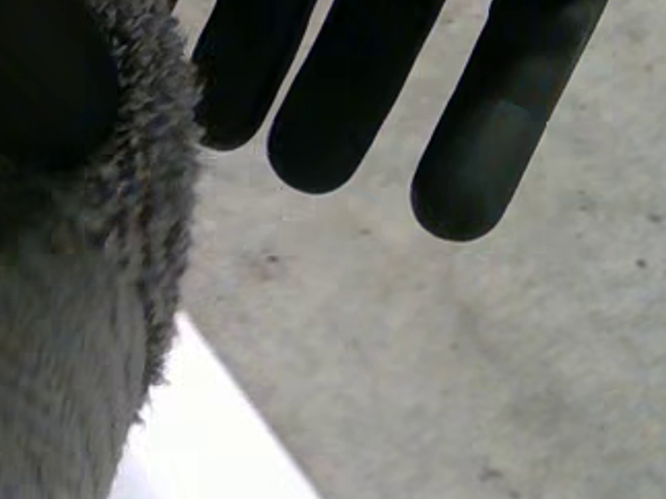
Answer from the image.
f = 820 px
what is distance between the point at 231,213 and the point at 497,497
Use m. 0.260 metres
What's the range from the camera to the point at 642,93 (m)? 0.520 metres
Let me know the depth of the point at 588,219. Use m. 0.532 metres
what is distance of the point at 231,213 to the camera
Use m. 0.585 metres
